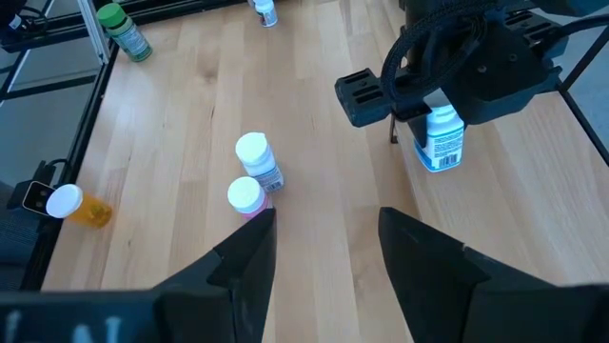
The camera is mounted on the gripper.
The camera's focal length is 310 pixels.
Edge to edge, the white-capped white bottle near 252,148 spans four centimetres.
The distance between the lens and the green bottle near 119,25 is fifty-six centimetres.
